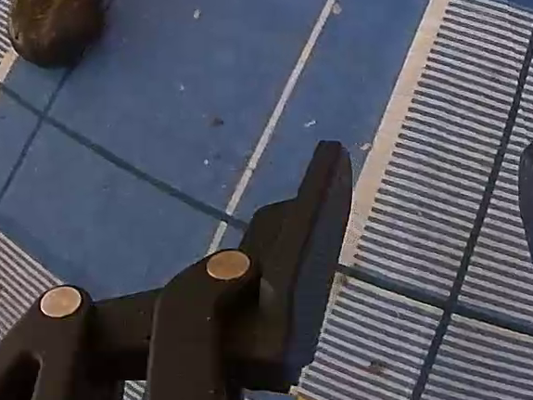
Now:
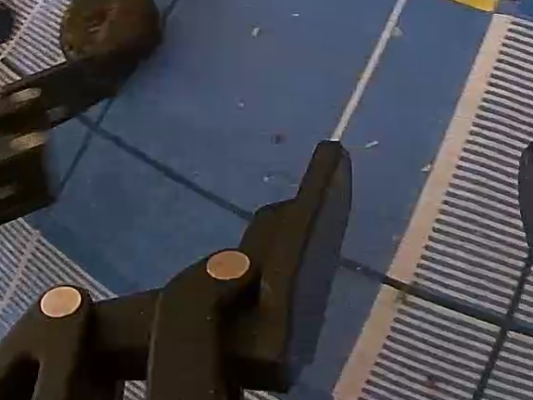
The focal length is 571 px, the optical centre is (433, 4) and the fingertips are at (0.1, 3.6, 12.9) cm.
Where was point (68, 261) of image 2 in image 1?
[19, 251]
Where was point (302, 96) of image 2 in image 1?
[242, 77]
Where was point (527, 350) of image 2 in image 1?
[473, 334]
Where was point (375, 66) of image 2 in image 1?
[314, 44]
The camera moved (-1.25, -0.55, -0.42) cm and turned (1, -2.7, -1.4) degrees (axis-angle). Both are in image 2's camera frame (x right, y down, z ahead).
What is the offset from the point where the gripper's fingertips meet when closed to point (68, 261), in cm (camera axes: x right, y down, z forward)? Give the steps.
In image 1: (19, 251)
Lens distortion: too large to triangulate
Depth by eye ≈ 16.7 cm
Right of the camera ≈ -13.8 cm
Down from the camera ≈ 9.7 cm
Offset = (right, down, depth) - fingertips = (-13.8, 9.7, 16.7) - (0.1, 3.6, 12.9) = (-13.9, 6.1, 3.8) cm
If I closed now, would that point be between the fingertips? no
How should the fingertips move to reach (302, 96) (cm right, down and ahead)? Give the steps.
In image 1: (242, 77)
Lens distortion: too large to triangulate
Depth by eye ≈ 20.4 cm
Right of the camera ≈ -4.8 cm
Down from the camera ≈ 3.4 cm
Offset = (right, down, depth) - fingertips = (-4.8, 3.4, 20.4) - (0.1, 3.6, 12.9) = (-4.9, -0.2, 7.5) cm
If I closed now, would that point be between the fingertips? no
